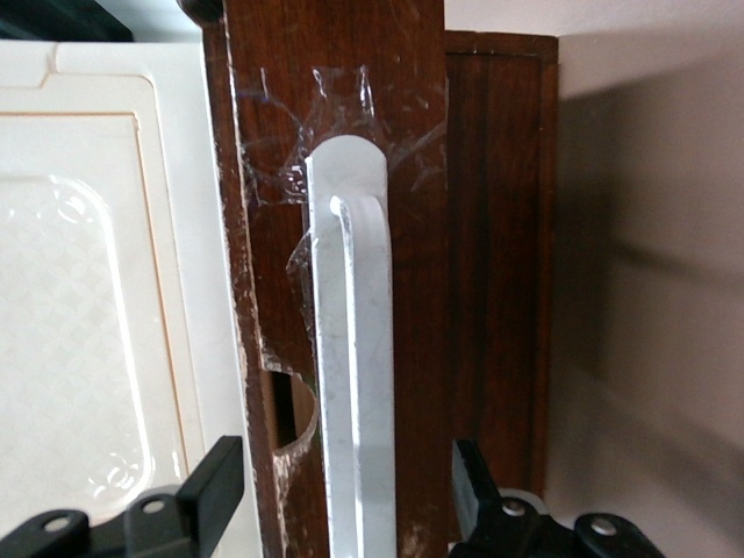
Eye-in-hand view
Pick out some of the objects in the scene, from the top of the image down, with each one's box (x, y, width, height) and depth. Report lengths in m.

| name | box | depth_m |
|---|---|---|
| brown wooden door | [181, 0, 374, 558] | 0.290 |
| white paneled door | [0, 42, 245, 494] | 0.270 |
| white door handle | [307, 136, 89, 422] | 0.147 |

